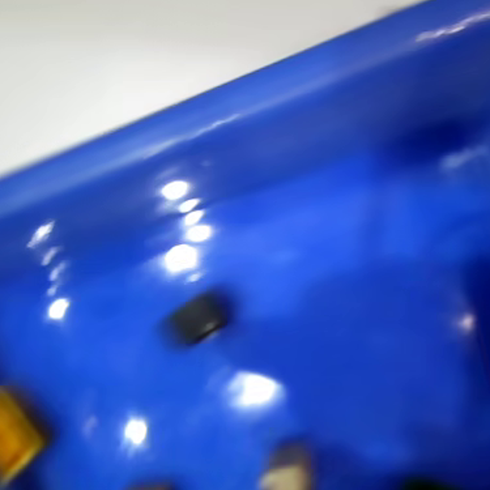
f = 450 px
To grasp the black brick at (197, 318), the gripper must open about 1.3 cm.
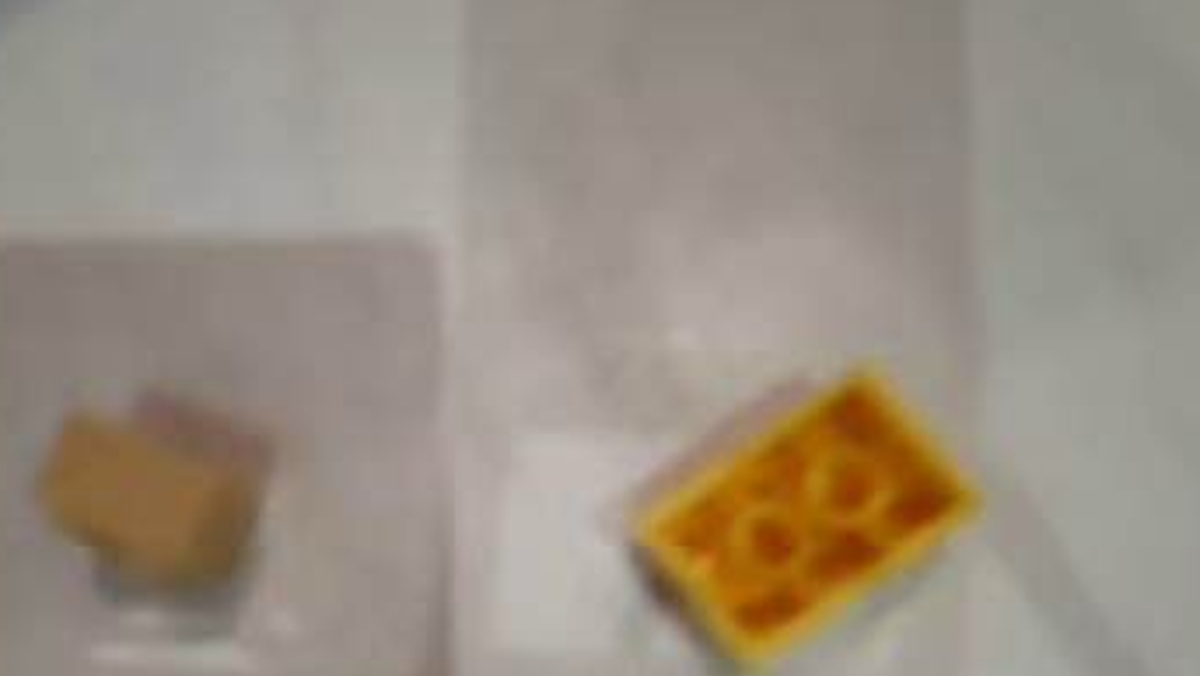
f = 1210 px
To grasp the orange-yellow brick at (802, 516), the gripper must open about 1.6 cm.
